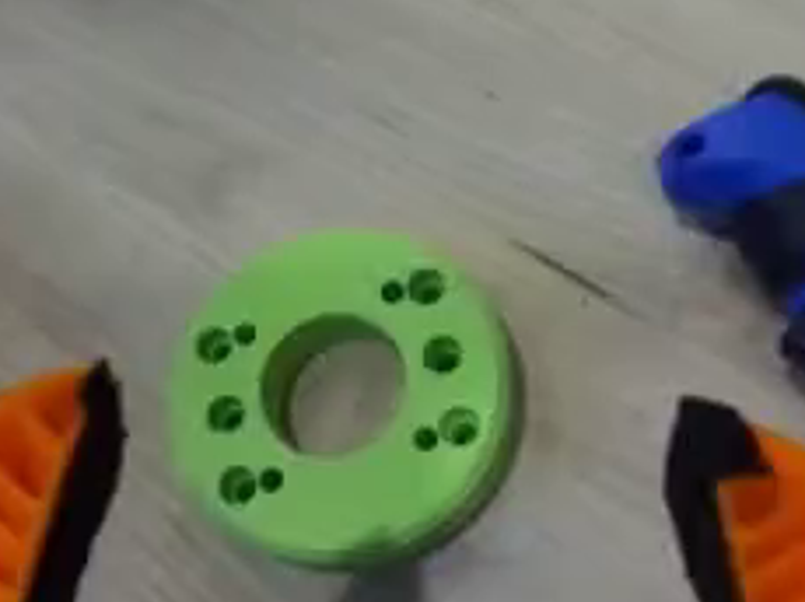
Operator: What's the grasp width for the lime-green disc near (358,509)? Answer in a sentence.
Robot: The span of the lime-green disc near (358,509) from edge to edge is 8.9 centimetres.
Operator: Please report the distance between the lens and the lime-green disc near (358,509). Answer in a sentence.
Robot: The camera's distance to the lime-green disc near (358,509) comes out to 31.0 centimetres.
